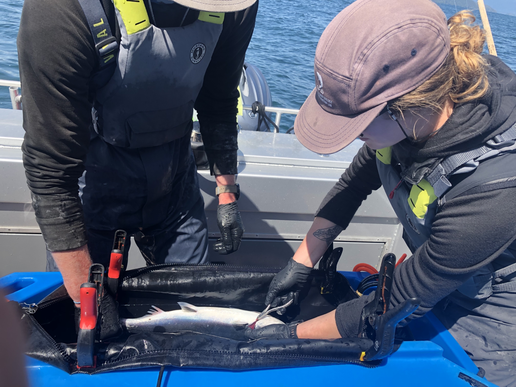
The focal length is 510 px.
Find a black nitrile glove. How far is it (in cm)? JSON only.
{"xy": [273, 331], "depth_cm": 144.1}
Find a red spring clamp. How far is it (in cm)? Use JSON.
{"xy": [116, 260], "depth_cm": 134.7}
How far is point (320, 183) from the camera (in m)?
1.94
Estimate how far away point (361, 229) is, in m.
2.12
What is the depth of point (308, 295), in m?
1.63
